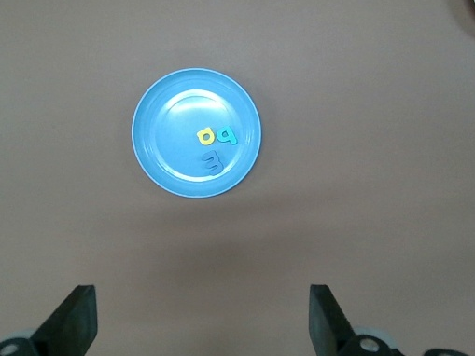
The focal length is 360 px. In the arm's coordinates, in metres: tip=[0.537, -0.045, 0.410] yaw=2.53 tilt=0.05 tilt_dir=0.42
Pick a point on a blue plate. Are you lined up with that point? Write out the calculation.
Blue plate: at (196, 131)
Going straight down, the gripper lands at: (226, 163)
Error right in the picture ≈ -0.046 m
Error up in the picture ≈ 0.050 m
Picture right, in the arm's axes = (cos(yaw), sin(yaw)) = (cos(2.53), sin(2.53)) = (-0.819, 0.574)
Picture up, in the arm's axes = (-sin(yaw), cos(yaw)) = (-0.574, -0.819)
Move = error right × picture right + error up × picture up = -0.046 × (-0.819, 0.574) + 0.050 × (-0.574, -0.819) = (0.009, -0.067) m
Goal = tip + move = (0.537, -0.045) + (0.009, -0.067) = (0.546, -0.112) m
Distance to move = √(0.009² + (-0.067)²) = 0.068 m
Lined up (within 0.02 m)? 0.068 ≥ 0.02, so no
